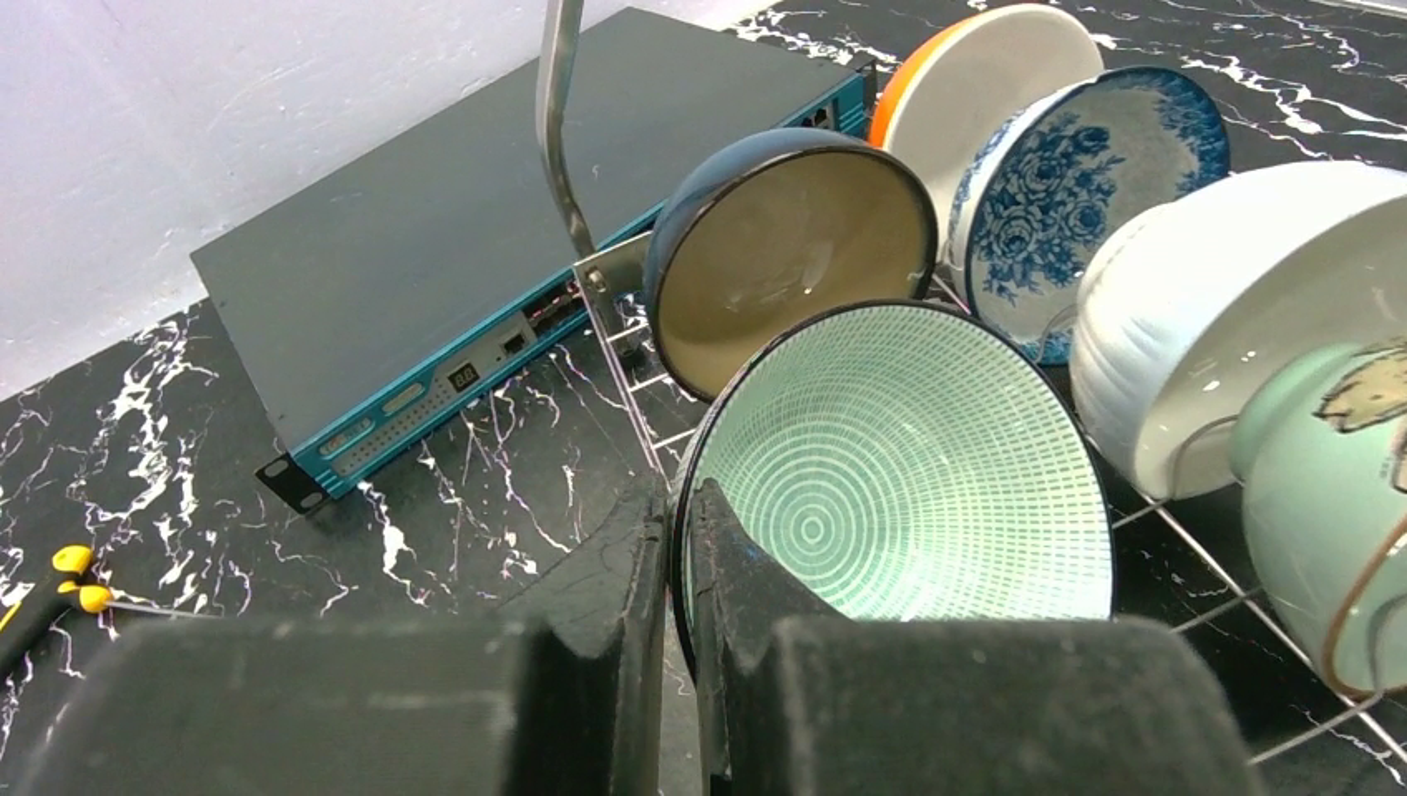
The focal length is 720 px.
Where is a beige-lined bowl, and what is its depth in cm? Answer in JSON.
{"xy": [795, 267], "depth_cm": 28.5}
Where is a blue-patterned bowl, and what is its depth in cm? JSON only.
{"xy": [1095, 174], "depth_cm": 30.8}
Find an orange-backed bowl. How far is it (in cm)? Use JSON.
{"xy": [996, 85], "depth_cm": 31.0}
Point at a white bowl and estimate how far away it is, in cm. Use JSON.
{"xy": [1220, 317], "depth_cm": 19.6}
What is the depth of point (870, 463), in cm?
17.9
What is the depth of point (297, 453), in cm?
37.9
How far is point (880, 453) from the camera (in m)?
0.179
